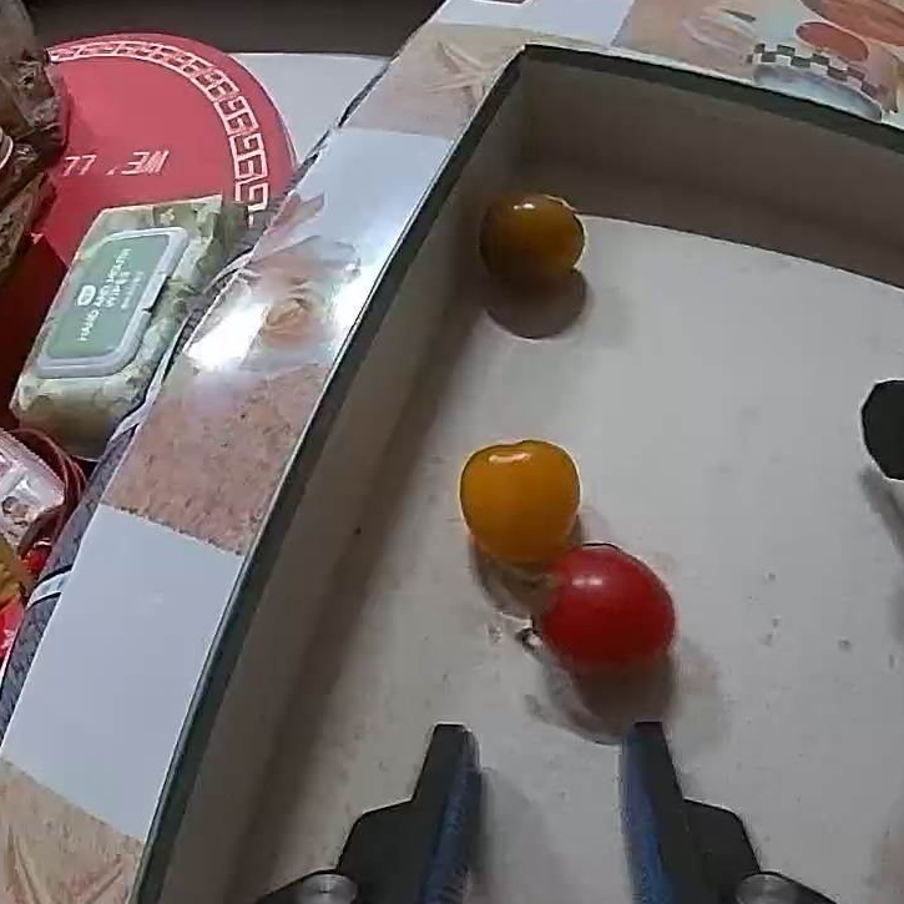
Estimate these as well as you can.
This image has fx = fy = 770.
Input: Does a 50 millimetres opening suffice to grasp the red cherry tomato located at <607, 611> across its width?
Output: yes
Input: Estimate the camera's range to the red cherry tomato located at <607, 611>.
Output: 120 millimetres
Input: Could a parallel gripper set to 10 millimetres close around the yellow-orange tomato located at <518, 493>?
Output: no
